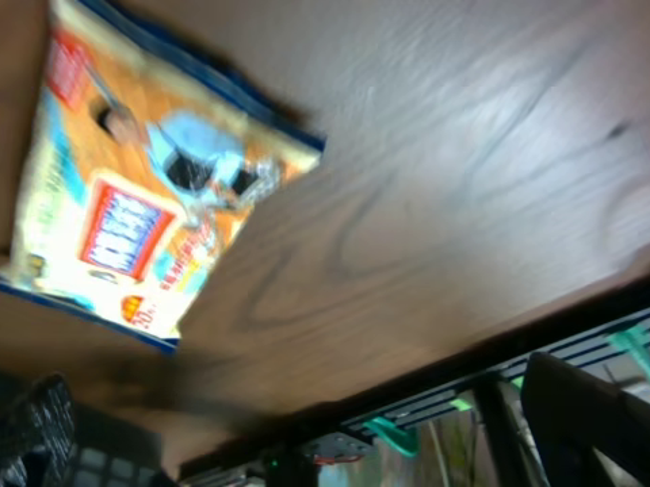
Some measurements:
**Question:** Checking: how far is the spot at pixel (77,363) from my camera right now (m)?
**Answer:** 0.399

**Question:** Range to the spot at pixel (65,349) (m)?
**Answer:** 0.383

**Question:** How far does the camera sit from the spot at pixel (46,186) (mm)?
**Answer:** 219

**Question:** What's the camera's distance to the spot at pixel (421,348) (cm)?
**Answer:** 39.2

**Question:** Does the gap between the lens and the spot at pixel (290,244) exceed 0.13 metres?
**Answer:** yes

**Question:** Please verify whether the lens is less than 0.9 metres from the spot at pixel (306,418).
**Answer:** yes

